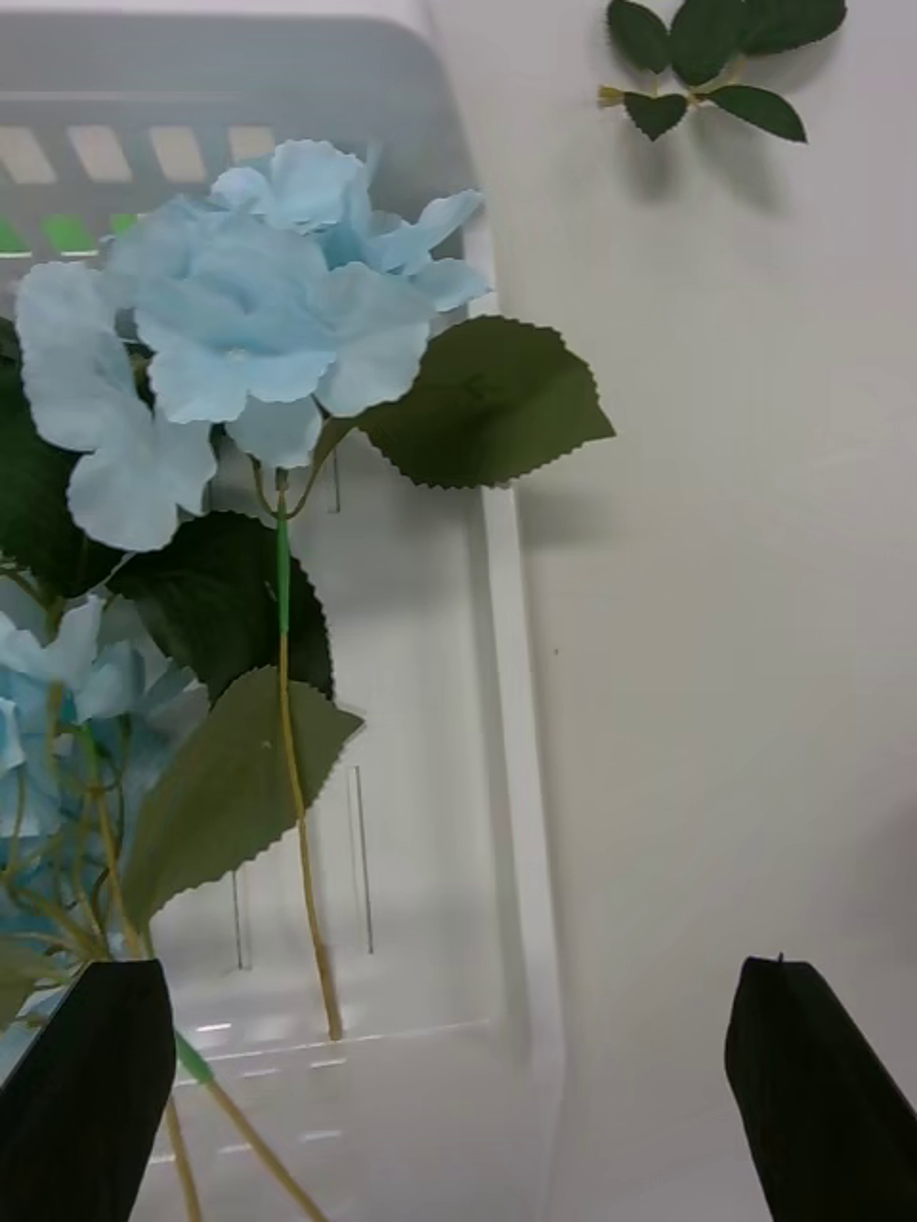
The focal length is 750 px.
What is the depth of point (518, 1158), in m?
0.307
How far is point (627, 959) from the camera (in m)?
0.318
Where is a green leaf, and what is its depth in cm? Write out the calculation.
Pixel: (478, 401)
Endpoints: (445, 332), (509, 477)
Size in pixels = sqrt((509 - 445)^2 + (477 - 332)^2) = 158 px
Actual size ≈ 5.8 cm
Depth = focal length * actual size / size in pixels = 750 * 5.8 / 158 = 27.5 cm
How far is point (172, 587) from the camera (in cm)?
24.5
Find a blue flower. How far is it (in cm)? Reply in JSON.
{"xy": [132, 478], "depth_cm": 20.2}
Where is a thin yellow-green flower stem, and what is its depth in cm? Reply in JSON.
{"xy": [325, 982], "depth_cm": 29.5}
